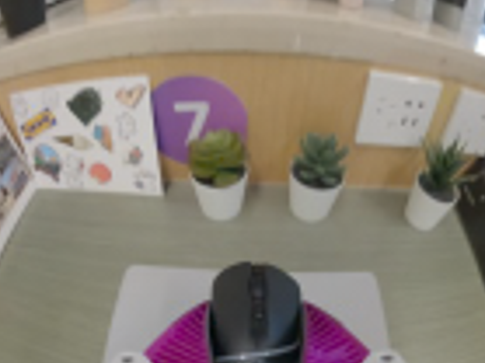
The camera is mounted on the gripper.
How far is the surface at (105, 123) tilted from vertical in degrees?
10
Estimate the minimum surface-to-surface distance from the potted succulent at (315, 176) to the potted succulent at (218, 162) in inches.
1.8
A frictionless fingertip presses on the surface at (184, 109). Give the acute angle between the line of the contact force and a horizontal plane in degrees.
2
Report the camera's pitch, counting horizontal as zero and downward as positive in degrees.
44
